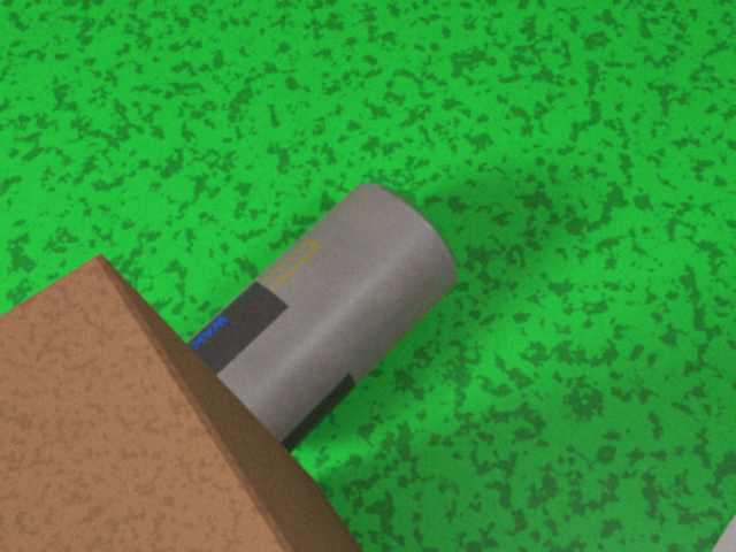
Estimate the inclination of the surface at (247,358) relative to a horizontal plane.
Approx. 3°.
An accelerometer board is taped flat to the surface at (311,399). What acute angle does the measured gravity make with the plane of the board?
Approx. 32°.
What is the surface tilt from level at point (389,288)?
Approx. 38°.
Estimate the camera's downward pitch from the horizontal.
Approx. 67°.
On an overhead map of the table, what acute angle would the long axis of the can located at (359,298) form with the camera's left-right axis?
Approx. 46°.
